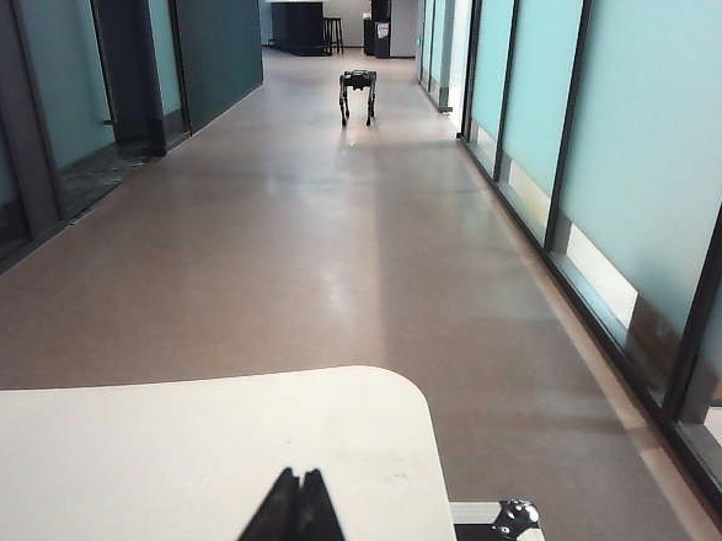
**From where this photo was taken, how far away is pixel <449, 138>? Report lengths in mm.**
Roughly 3673 millimetres from the viewpoint.

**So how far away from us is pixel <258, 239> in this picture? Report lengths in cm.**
Around 232.8 centimetres.

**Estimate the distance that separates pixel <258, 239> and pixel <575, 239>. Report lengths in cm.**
Estimated: 122.6 centimetres.

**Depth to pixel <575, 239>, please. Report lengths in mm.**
Approximately 1938 millimetres.

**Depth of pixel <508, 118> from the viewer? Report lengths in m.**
Close to 2.377 metres.

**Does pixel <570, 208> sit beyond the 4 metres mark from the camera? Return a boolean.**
false

